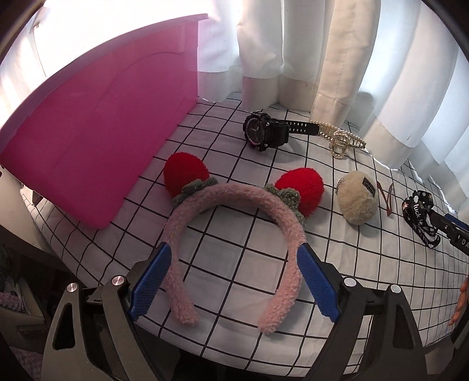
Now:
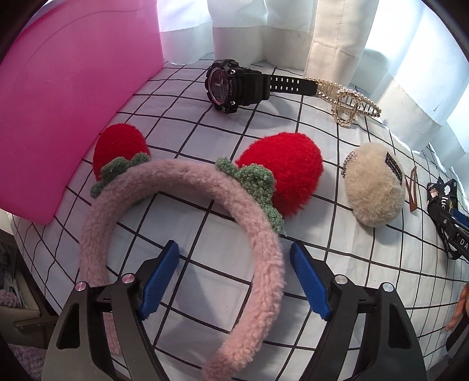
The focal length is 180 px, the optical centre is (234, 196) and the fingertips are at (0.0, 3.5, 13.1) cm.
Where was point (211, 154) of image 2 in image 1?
[252, 180]
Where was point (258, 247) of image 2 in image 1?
[292, 233]
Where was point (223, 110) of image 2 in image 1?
[257, 149]
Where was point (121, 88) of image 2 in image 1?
[169, 120]
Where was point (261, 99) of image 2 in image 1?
[284, 142]
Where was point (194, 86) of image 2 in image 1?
[229, 125]
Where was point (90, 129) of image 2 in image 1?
[148, 152]
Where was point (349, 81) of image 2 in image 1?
[342, 122]
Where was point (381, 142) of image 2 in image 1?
[364, 168]
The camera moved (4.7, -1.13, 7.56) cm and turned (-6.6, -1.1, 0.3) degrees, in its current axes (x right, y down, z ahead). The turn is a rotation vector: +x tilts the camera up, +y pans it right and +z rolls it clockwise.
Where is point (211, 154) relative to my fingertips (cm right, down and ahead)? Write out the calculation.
In image 1: (252, 180)
Lens distortion: small
Without the rotation = (252, 180) rotated by (6.6, 1.1, -0.3) degrees = (256, 159)
Disparity in x = 256 - 211 = 45 px
Pixels from centre = 256 - 234 = 22 px
Depth = (focal length * move right - pixels from centre * move ahead) / disparity = (180 * 4.7 - 22 * 7.56) / 45 = (846 - 166.32) / 45 = 679.68 / 45 = 15.1 cm
Right of the camera = (x - centre x) * depth / focal length = (211 - 234) * 15.1 / 180 = -1.9 cm
Down from the camera = (y - centre y) * depth / focal length = (154 - 196) * 15.1 / 180 = -3.5 cm
Offset = (right, down, depth) - fingertips = (-1.9, -3.5, 15.1) - (0.0, 3.5, 13.1) = (-1.9, -7.0, 2.0) cm
If I closed now, would that point be between the fingertips? no
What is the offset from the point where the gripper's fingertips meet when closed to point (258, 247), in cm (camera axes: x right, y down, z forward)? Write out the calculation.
In image 1: (292, 233)
Lens distortion: too large to triangulate
Depth by eye ≈ 9.4 cm
Right of the camera = (x - centre x) * depth / focal length = (258 - 234) * 9.4 / 180 = 1.3 cm
Down from the camera = (y - centre y) * depth / focal length = (247 - 196) * 9.4 / 180 = 2.7 cm
Offset = (right, down, depth) - fingertips = (1.3, 2.7, 9.4) - (0.0, 3.5, 13.1) = (1.3, -0.8, -3.7) cm
If I closed now, would that point be between the fingertips? maybe
